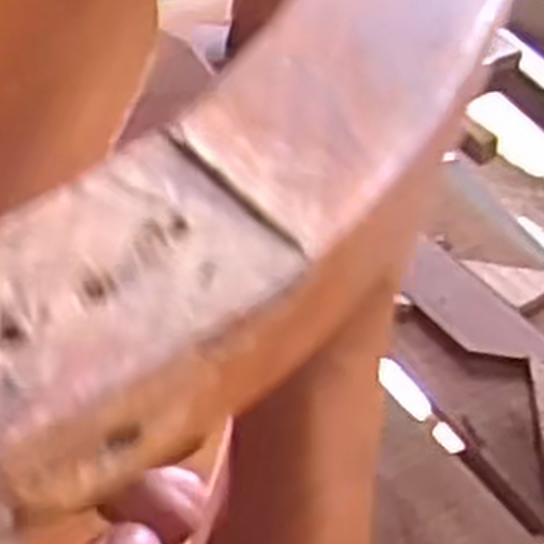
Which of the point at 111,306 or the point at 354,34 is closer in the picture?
the point at 111,306

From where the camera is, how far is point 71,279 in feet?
0.54

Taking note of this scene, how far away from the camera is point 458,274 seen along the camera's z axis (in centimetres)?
104.1

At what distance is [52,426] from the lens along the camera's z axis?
15.1 centimetres

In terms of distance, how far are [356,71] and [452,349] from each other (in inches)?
31.72

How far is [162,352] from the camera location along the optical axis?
0.521ft

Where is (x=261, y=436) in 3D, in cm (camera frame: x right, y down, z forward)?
(-0.2, 3.2, 23.9)

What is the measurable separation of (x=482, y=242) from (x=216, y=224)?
93.5 cm

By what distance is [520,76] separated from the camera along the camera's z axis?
137.8 cm

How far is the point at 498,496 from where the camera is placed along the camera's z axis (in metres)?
0.90

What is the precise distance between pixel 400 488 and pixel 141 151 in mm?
739

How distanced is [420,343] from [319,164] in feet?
2.70

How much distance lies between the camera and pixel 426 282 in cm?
103.2

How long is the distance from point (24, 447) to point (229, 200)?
0.161 feet

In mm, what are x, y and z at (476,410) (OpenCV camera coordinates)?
(156, 105, 956)

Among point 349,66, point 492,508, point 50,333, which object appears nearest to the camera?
point 50,333

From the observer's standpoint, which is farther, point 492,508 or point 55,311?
point 492,508

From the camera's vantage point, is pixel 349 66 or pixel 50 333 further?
pixel 349 66

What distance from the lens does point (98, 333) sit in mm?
160

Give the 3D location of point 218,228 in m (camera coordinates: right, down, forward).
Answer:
(-0.008, -0.006, 0.174)

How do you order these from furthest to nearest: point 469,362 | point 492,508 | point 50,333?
point 469,362 > point 492,508 > point 50,333

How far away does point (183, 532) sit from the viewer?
26.6cm
